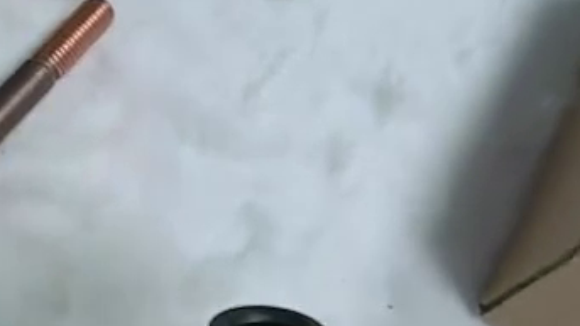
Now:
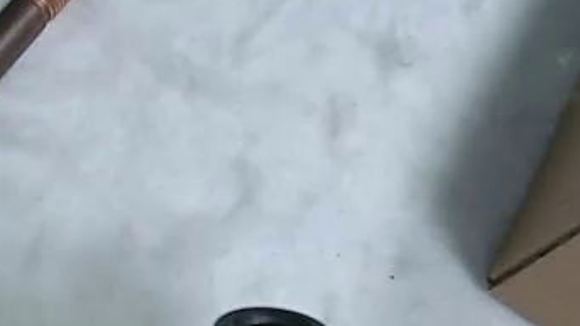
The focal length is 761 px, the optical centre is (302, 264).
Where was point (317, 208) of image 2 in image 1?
[319, 244]
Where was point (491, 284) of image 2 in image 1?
[482, 310]
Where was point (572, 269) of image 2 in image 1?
[552, 296]
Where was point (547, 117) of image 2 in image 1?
[534, 151]
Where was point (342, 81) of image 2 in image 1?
[341, 126]
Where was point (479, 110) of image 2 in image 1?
[470, 147]
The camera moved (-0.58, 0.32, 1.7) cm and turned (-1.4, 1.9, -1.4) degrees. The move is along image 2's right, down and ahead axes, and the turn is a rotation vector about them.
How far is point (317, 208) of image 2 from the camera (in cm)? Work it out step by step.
Same point in image 1: (319, 244)
Lens distortion: small
Without the rotation = (319, 244) rotated by (1.4, -1.9, 1.4) degrees = (294, 225)
Parallax in x = 294 − 317 = -23 px
Pixels from centre = 294 − 302 = -8 px
Depth = (focal length × move right − pixels from centre × move ahead) / parallax = (761 × (-0.58) − (-8) × 1.7) / (-23) = (-441.38 − (-13.6)) / (-23) = -427.78 / (-23) = 18.6 cm
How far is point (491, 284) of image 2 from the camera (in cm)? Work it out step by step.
Same point in image 1: (482, 310)
Lens distortion: small
Without the rotation = (482, 310) rotated by (1.4, -1.9, 1.4) degrees = (454, 295)
Parallax in x = 454 − 491 = -37 px
Pixels from centre = 454 − 302 = 152 px
Depth = (focal length × move right − pixels from centre × move ahead) / parallax = (761 × (-0.58) − 152 × 1.7) / (-37) = (-441.38 − 258.4) / (-37) = -699.78 / (-37) = 18.9 cm
